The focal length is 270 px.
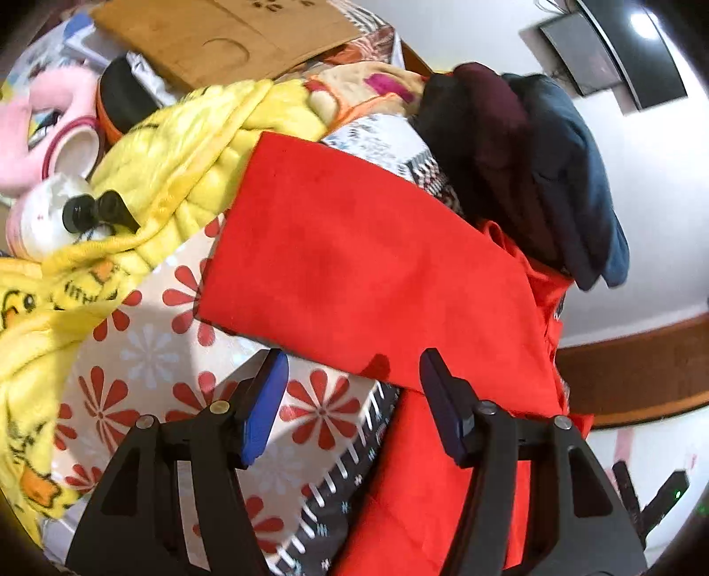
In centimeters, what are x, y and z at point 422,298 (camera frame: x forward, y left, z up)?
(14.8, -3.7, -0.8)

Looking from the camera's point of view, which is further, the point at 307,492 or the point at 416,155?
the point at 416,155

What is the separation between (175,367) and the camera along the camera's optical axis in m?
0.087

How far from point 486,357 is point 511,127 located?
6.94 inches

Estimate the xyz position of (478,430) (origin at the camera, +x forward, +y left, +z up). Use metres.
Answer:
(0.066, -0.037, -0.043)

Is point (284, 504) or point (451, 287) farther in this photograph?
point (451, 287)

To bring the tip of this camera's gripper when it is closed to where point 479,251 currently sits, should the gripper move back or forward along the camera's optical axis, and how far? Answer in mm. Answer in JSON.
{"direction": "forward", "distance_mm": 50}

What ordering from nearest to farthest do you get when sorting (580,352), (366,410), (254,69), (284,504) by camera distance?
1. (284,504)
2. (366,410)
3. (254,69)
4. (580,352)

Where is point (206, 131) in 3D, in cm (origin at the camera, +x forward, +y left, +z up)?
(12.8, 9.1, 9.4)

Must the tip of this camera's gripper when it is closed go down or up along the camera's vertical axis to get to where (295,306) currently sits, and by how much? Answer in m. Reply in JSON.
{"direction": "up", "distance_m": 0.025}

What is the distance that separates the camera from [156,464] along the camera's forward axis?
0.045 metres

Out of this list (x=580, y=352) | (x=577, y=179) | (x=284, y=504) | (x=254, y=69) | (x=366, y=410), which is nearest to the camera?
(x=284, y=504)

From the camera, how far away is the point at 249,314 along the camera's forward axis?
0.106 m

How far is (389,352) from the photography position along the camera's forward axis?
0.131 metres

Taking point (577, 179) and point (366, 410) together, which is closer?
point (366, 410)

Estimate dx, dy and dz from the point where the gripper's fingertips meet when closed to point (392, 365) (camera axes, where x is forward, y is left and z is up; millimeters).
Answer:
(0, -19, -6)

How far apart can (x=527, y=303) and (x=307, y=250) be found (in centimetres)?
19.0

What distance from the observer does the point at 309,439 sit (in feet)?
0.352

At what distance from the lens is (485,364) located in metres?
0.161

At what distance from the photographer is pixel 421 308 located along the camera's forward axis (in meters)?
0.146

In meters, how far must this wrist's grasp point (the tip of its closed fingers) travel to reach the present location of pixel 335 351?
0.016

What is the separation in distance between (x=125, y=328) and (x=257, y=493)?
8.9 centimetres

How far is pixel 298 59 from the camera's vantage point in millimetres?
289

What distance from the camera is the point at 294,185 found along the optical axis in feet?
0.407

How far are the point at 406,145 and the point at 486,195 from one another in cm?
9.8

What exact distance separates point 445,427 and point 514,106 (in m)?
0.241

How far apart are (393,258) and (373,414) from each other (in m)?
0.082
